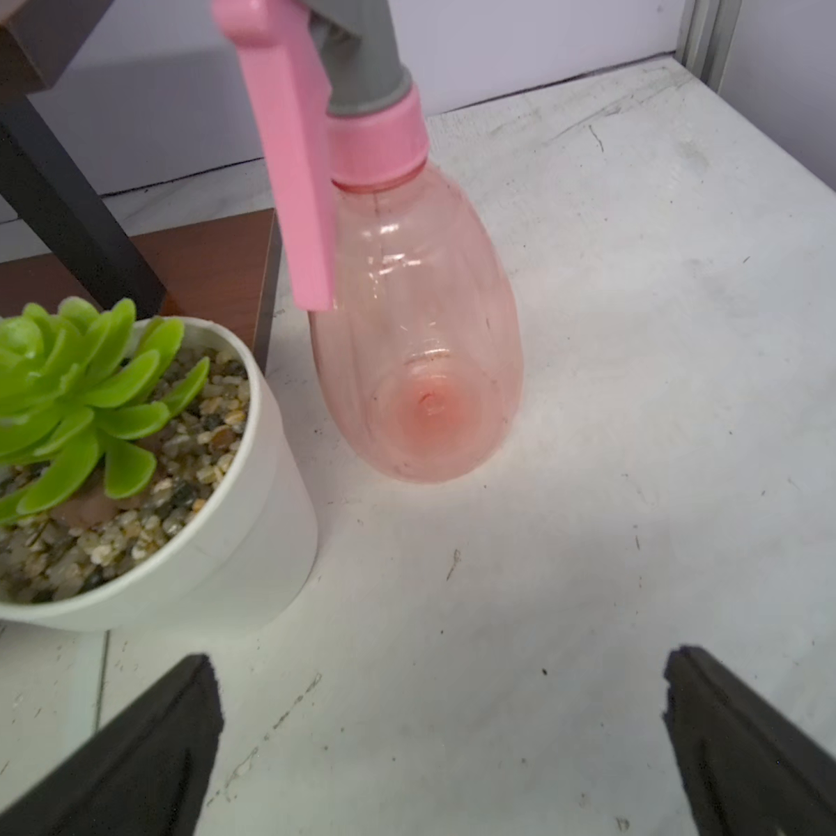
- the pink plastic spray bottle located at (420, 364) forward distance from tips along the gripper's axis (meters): 0.086
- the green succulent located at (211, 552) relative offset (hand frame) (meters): 0.060 to the left, then 0.001 up, then 0.031 forward
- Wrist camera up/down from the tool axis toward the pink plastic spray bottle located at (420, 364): up
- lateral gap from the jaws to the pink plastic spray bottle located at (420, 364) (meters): 0.007 to the left
